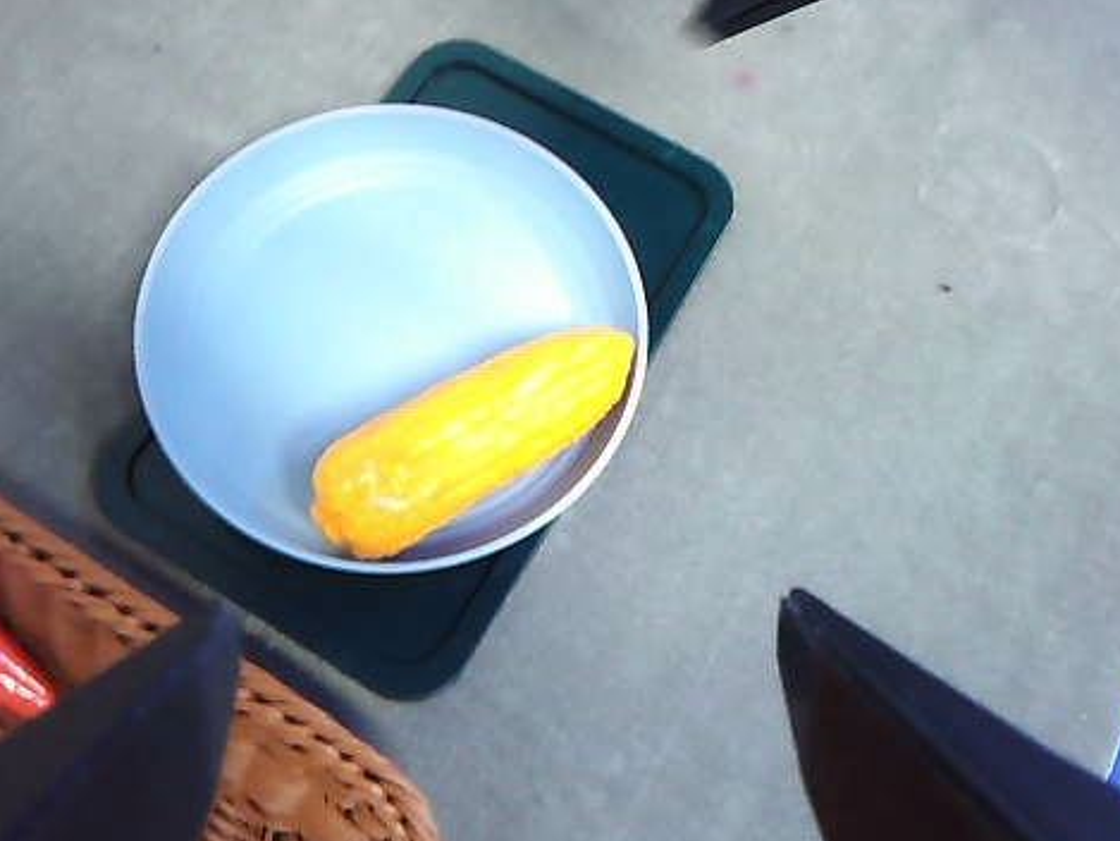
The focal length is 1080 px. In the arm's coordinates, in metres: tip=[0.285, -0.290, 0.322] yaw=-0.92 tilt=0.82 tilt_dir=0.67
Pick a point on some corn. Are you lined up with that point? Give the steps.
Corn: pixel (476, 443)
Where the gripper would land if lowered vertically: (537, 820)
Gap right in the picture ≈ -0.021 m
Gap up in the picture ≈ 0.126 m
Picture right, in the arm's axes = (cos(yaw), sin(yaw)) = (cos(-0.92), sin(-0.92)) = (0.606, -0.796)
Picture up, in the arm's axes = (-sin(yaw), cos(yaw)) = (0.796, 0.606)
Move = gap right × picture right + gap up × picture up = -0.021 × (0.606, -0.796) + 0.126 × (0.796, 0.606) = (0.088, 0.093) m
New position = tip + move = (0.285, -0.290) + (0.088, 0.093) = (0.373, -0.197) m
Distance to move = √(0.088² + 0.093²) = 0.128 m
Lined up (within 0.02 m)? 0.128 ≥ 0.02, so no
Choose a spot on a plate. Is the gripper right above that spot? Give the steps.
Plate: pixel (354, 268)
Where the gripper would land if lowered vertically: (537, 820)
Gap right in the picture ≈ -0.076 m
Gap up in the picture ≈ 0.222 m
Picture right, in the arm's axes = (cos(yaw), sin(yaw)) = (cos(-0.92), sin(-0.92)) = (0.606, -0.796)
Picture up, in the arm's axes = (-sin(yaw), cos(yaw)) = (0.796, 0.606)
Move = gap right × picture right + gap up × picture up = -0.076 × (0.606, -0.796) + 0.222 × (0.796, 0.606) = (0.131, 0.195) m
New position = tip + move = (0.285, -0.290) + (0.131, 0.195) = (0.416, -0.095) m
Distance to move = √(0.131² + 0.195²) = 0.235 m
Lined up (within 0.02 m)? 0.235 ≥ 0.02, so no
